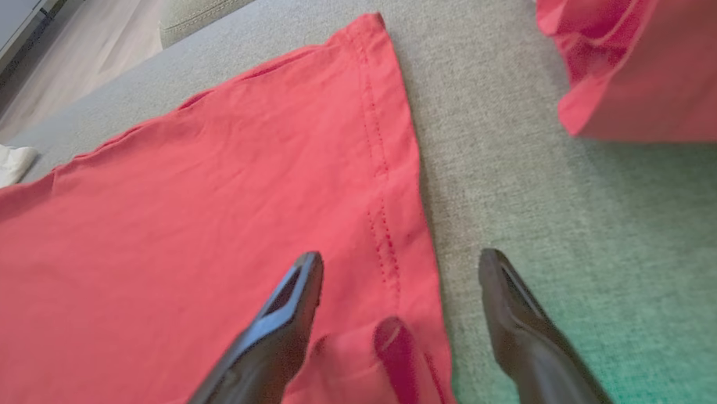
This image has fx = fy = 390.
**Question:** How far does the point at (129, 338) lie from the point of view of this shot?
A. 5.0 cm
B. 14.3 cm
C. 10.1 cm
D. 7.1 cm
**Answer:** B

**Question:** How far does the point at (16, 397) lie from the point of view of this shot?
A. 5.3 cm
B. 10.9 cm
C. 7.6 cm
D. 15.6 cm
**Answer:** D

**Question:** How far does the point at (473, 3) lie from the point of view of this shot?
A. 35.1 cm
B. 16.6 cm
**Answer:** B

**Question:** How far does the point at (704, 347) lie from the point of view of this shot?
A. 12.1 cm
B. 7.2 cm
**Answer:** B

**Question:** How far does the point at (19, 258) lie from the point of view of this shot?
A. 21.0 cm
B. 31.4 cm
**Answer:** A

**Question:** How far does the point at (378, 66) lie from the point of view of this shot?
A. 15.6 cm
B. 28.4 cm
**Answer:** A

